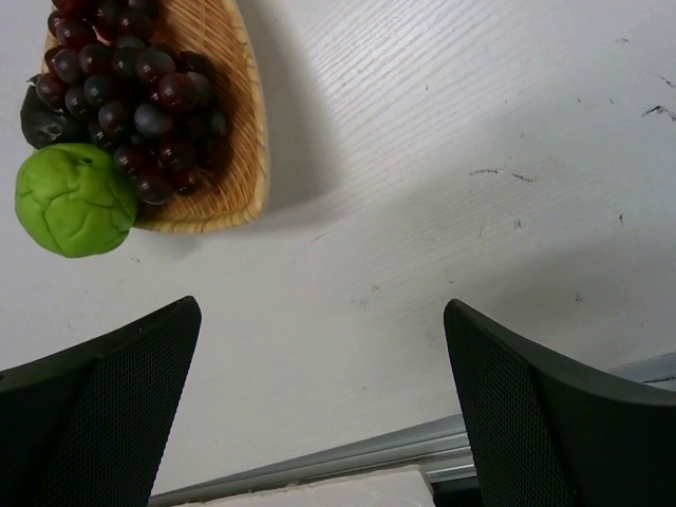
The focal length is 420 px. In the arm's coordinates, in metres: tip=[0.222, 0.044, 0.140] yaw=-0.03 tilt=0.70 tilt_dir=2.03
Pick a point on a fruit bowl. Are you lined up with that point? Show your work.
Fruit bowl: at (207, 26)
Going straight down, the gripper lands at: (403, 233)
Offset right in the image ≈ -0.128 m
Offset up in the image ≈ 0.125 m
Image right, in the arm's axes = (cos(yaw), sin(yaw)) = (cos(-0.03), sin(-0.03)) = (1.000, -0.030)
Image up, in the arm's axes = (-sin(yaw), cos(yaw)) = (0.030, 1.000)
Move = offset right * image right + offset up * image up = -0.128 * (1.000, -0.030) + 0.125 * (0.030, 1.000) = (-0.124, 0.129) m
Goal = tip + move = (0.222, 0.044) + (-0.124, 0.129) = (0.098, 0.173) m
Length of the move = sqrt((-0.124)^2 + 0.129^2) = 0.179 m
Lined up (within 0.02 m)? 0.179 >= 0.02, so no
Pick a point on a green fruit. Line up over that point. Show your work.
Green fruit: at (76, 205)
Going straight down, the gripper lands at: (403, 233)
Offset right in the image ≈ -0.178 m
Offset up in the image ≈ 0.019 m
Image right, in the arm's axes = (cos(yaw), sin(yaw)) = (cos(-0.03), sin(-0.03)) = (1.000, -0.030)
Image up, in the arm's axes = (-sin(yaw), cos(yaw)) = (0.030, 1.000)
Move = offset right * image right + offset up * image up = -0.178 * (1.000, -0.030) + 0.019 * (0.030, 1.000) = (-0.177, 0.024) m
Goal = tip + move = (0.222, 0.044) + (-0.177, 0.024) = (0.045, 0.068) m
Length of the move = sqrt((-0.177)^2 + 0.024^2) = 0.179 m
Lined up to begin with (within 0.02 m)? 0.179 >= 0.02, so no
